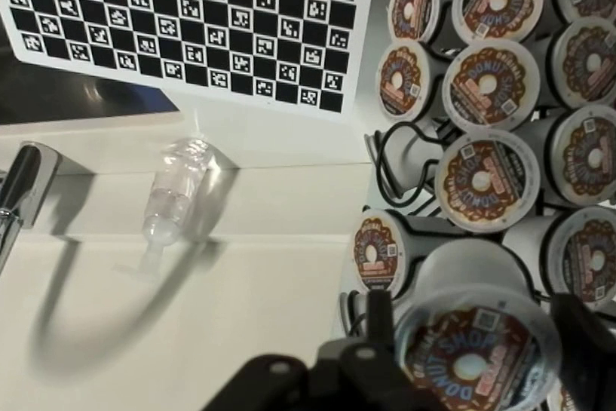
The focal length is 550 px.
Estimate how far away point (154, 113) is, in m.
0.700
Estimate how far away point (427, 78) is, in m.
0.314
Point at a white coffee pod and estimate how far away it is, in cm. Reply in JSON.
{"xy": [488, 175], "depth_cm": 26.4}
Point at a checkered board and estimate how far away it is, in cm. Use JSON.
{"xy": [256, 48], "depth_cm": 46.1}
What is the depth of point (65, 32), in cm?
46.3
